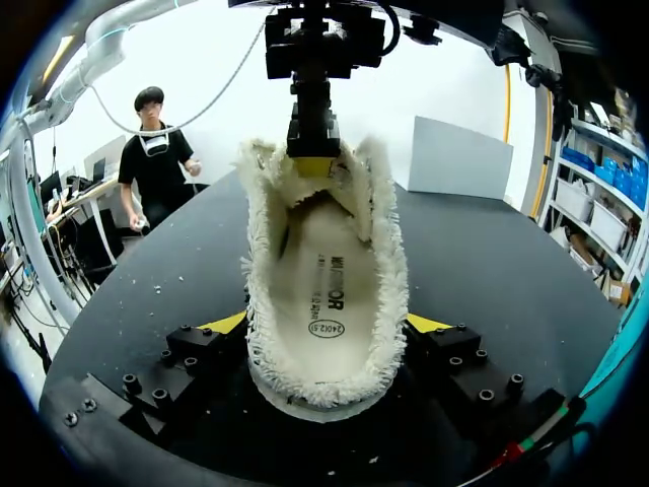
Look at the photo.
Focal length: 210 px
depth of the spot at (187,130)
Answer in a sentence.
The spot at (187,130) lies at roughly 125.5 cm from the camera.
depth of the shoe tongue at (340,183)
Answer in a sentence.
The shoe tongue at (340,183) lies at roughly 14.2 cm from the camera.
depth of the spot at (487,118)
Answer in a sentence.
The spot at (487,118) lies at roughly 112.6 cm from the camera.
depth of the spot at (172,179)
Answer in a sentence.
The spot at (172,179) lies at roughly 103.9 cm from the camera.
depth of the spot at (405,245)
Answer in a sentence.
The spot at (405,245) lies at roughly 20.6 cm from the camera.
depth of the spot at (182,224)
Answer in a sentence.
The spot at (182,224) lies at roughly 24.6 cm from the camera.
